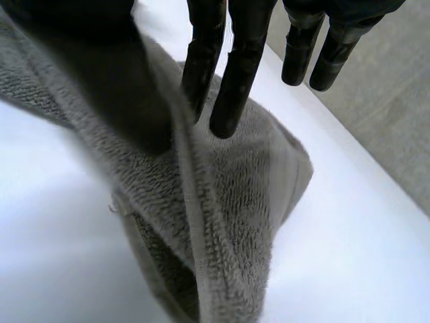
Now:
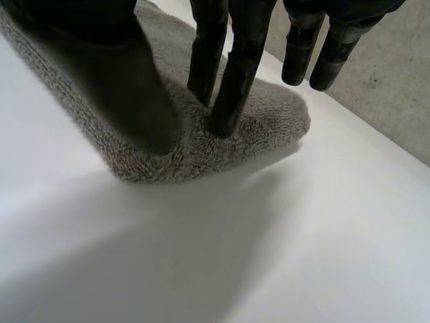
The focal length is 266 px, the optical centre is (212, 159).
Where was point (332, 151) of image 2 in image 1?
[394, 262]
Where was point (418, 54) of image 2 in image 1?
out of view
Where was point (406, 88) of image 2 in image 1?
out of view
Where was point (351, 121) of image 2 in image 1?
[418, 222]
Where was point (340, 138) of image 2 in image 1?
[405, 244]
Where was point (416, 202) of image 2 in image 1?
out of view
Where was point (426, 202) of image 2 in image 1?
out of view
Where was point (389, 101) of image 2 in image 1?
out of view
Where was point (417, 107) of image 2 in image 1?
out of view
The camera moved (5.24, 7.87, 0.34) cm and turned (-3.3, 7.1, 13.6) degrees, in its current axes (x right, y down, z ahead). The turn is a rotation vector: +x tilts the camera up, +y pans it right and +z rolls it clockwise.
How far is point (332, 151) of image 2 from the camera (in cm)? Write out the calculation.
Match in image 1: (394, 262)
Lens distortion: small
Corrected for the turn = (394, 262) rotated by (3.3, -7.1, -13.6) degrees = (362, 200)
Shift in y = 200 - 151 = 49 px
Pixels from centre = 200 - 159 = 41 px
Depth = (focal length × move down - pixels from centre × move ahead) / shift = (266 × 7.87 - 41 × 0.34) / 49 = (2093.42 - 13.94) / 49 = 2079.48 / 49 = 42.4 cm
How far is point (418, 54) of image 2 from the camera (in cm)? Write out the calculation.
Match in image 1: out of view, so can't triangulate
Estimated depth ≈ 50.3 cm
